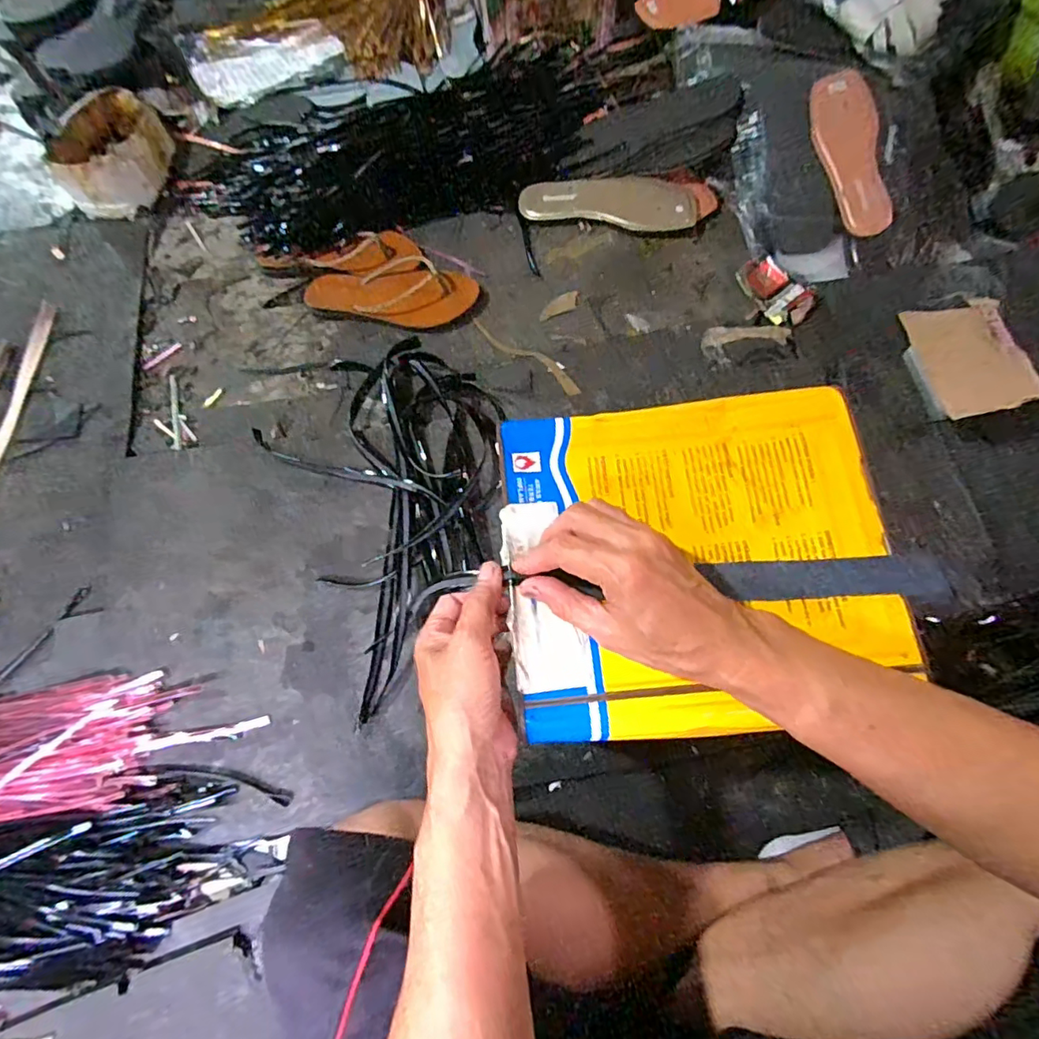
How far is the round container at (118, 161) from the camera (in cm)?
86.3
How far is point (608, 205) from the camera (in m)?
0.82
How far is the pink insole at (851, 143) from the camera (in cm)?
76.2
